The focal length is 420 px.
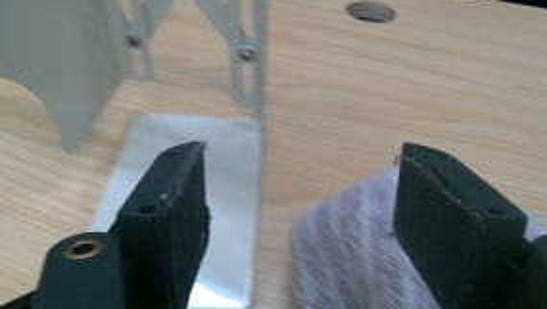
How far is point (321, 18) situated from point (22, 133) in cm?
27.4

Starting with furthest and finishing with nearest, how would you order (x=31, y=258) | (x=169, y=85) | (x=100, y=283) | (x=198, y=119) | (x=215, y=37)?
(x=215, y=37)
(x=169, y=85)
(x=198, y=119)
(x=31, y=258)
(x=100, y=283)

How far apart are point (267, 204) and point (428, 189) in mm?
149

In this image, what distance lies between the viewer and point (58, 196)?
22.8cm

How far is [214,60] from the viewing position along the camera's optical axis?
0.337m

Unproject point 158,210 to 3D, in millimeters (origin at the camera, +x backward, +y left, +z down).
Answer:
(-72, 20, 10)

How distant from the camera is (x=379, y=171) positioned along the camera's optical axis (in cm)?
25.3

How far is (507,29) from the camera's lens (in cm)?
40.3

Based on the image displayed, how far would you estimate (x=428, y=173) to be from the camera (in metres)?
0.088

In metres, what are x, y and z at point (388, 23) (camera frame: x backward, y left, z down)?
(-0.401, -0.110, -0.124)

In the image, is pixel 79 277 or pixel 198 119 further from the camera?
pixel 198 119

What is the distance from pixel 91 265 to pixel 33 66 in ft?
0.614

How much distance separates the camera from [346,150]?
266 millimetres

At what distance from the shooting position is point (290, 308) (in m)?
0.188

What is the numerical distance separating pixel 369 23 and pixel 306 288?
0.292 metres

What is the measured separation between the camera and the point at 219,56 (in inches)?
13.47

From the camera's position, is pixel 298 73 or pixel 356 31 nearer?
pixel 298 73

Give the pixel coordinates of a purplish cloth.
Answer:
(371, 306)
